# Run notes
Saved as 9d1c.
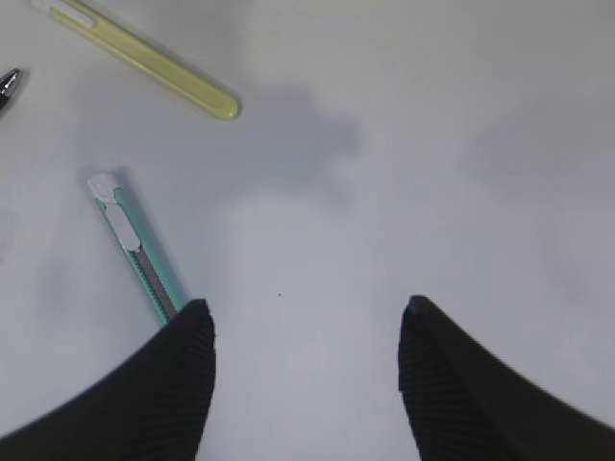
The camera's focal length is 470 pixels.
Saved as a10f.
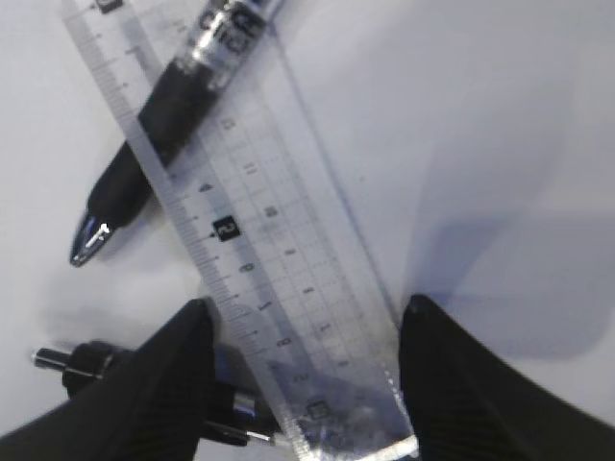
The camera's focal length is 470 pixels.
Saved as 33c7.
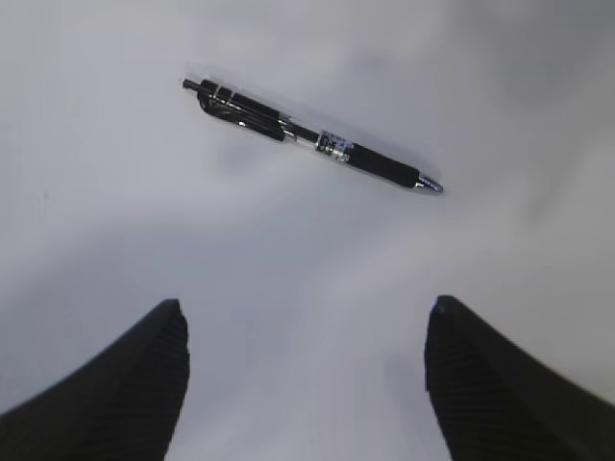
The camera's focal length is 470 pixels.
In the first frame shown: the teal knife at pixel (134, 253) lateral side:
left
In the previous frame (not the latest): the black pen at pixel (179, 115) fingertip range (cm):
5.7
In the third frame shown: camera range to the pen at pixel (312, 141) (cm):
24.6
